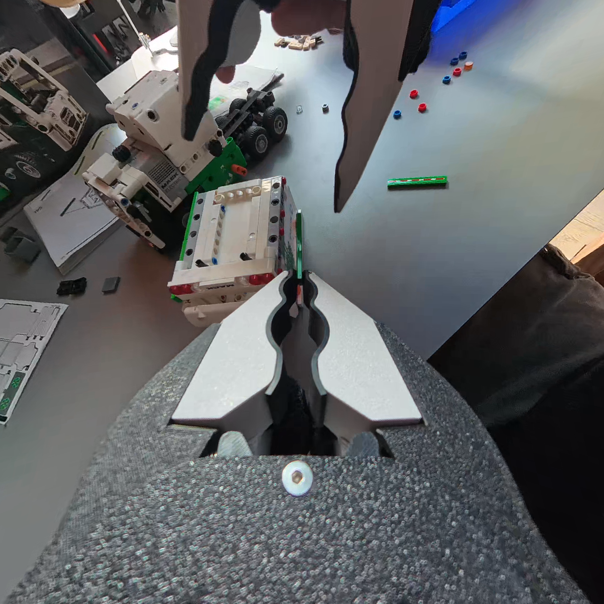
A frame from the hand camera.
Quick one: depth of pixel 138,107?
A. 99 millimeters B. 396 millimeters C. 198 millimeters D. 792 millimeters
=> C
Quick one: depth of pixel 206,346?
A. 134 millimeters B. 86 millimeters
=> B
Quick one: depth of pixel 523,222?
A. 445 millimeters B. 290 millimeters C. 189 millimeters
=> C
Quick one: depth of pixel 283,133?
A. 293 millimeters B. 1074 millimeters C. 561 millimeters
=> A
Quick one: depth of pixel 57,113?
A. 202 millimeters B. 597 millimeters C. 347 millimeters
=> C
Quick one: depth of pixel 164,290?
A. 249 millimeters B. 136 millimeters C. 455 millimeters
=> A
